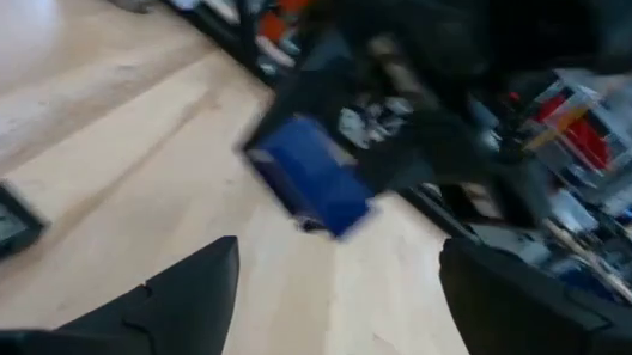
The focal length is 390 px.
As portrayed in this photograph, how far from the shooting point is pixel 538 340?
6.8 centimetres

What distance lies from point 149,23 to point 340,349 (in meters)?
0.405

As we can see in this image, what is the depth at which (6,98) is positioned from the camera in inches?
9.47

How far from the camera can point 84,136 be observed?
264mm

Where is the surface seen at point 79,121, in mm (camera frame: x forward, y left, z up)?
(271, 170, 41)

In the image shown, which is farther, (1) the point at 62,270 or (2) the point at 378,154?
(1) the point at 62,270

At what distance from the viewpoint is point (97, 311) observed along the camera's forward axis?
62 millimetres

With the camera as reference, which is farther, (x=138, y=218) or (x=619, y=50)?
(x=138, y=218)

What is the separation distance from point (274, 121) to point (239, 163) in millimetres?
241

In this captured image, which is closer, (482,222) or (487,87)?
(487,87)

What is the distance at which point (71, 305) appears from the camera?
0.185 metres

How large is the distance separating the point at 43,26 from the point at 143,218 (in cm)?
19.9

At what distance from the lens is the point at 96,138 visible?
10.66 inches

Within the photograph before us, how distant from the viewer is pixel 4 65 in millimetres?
258

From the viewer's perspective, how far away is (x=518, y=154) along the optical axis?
0.172 metres

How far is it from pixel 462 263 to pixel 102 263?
19.7 cm

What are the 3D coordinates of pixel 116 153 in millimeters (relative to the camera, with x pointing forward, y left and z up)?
(275, 145, 17)

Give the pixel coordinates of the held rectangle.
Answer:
(310, 182)
